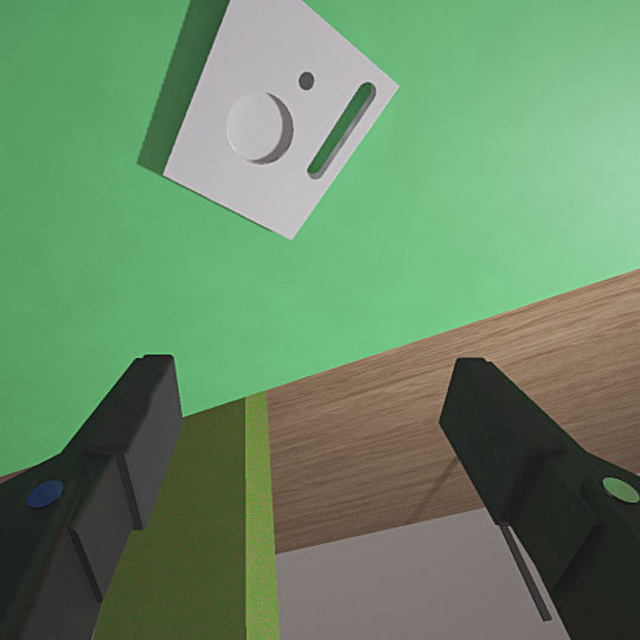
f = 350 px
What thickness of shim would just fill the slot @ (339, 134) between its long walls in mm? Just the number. 14
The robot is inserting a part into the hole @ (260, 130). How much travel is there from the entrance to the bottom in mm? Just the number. 5
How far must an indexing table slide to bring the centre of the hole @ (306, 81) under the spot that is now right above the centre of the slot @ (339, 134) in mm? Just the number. 42
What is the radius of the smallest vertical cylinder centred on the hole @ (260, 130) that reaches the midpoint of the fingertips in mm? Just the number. 7
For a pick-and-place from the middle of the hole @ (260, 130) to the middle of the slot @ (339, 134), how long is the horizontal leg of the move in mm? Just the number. 58
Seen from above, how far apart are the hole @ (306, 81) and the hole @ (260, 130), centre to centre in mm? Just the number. 44
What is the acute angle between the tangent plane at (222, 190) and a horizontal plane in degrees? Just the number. 0
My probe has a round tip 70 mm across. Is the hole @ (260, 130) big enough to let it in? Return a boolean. False
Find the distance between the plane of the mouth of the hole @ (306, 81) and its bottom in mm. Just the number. 10
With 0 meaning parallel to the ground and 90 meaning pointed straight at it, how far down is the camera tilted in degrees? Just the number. 45
